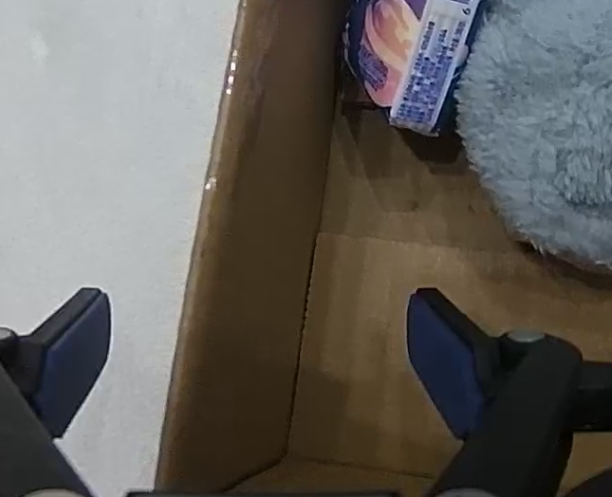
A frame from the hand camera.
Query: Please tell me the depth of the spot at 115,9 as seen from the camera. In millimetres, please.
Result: 254 mm
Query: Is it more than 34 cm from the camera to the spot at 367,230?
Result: Nope
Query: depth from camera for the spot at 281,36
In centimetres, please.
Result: 14.9 cm
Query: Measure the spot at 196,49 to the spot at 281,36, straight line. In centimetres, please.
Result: 10.0 cm
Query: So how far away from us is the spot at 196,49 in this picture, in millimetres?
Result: 241 mm
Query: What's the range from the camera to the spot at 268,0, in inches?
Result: 5.5 in
